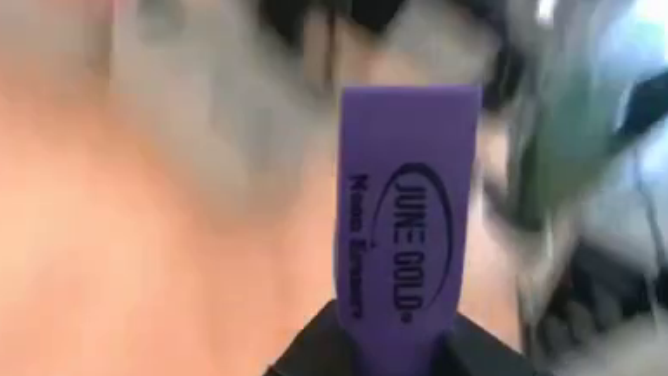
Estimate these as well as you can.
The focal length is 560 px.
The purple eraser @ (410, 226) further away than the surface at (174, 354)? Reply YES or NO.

NO

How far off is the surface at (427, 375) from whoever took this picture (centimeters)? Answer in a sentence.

The camera sees the surface at (427, 375) at a depth of 9 centimetres.

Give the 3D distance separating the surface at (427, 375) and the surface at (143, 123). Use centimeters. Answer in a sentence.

Measured point to point, the surface at (427, 375) and the surface at (143, 123) are 45 centimetres apart.

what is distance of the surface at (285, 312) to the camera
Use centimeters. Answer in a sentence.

From the viewpoint of this photo, the surface at (285, 312) is 44 centimetres away.

